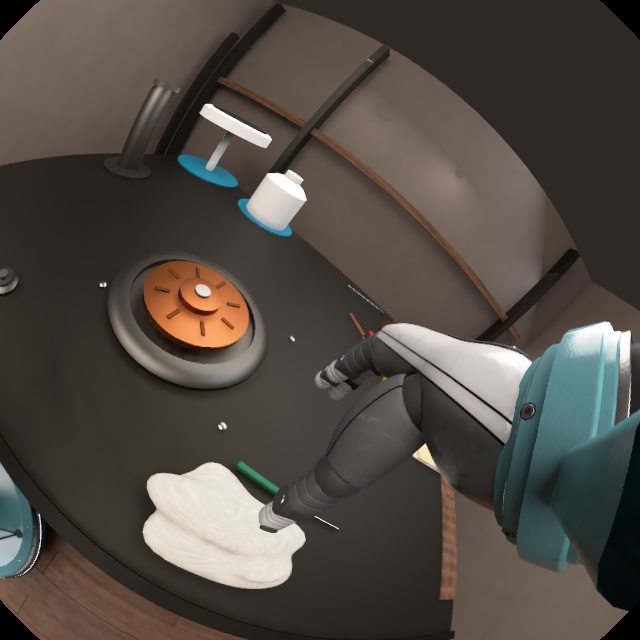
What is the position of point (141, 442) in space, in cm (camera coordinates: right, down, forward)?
(-29.8, 20.5, 32.1)

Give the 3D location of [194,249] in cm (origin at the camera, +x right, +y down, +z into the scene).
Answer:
(-41.3, -23.2, 75.3)

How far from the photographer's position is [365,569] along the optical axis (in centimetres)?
37.1

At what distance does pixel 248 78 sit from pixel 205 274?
2285 mm

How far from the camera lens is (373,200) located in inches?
72.78

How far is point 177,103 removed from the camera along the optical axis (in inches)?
62.32

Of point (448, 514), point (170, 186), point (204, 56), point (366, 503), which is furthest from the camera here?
point (204, 56)

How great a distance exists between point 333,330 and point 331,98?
5.699ft

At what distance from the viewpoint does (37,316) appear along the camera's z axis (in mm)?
278

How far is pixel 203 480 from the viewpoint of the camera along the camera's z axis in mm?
336

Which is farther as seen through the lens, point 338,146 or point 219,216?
point 338,146

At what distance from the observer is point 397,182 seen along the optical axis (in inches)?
68.43

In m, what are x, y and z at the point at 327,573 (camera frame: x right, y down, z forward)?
(0.015, 0.502, 0.330)

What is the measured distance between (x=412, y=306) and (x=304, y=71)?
2305 millimetres

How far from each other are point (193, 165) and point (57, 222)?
1.025 meters

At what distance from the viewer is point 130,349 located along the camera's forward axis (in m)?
0.392

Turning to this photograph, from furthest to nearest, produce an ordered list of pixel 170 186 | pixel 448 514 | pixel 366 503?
pixel 170 186
pixel 448 514
pixel 366 503

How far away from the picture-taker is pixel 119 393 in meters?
0.345

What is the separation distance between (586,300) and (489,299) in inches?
46.15

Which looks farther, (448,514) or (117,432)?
(448,514)

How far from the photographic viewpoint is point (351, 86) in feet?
4.431

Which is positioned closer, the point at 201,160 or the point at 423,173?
the point at 201,160

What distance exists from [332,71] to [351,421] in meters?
2.462
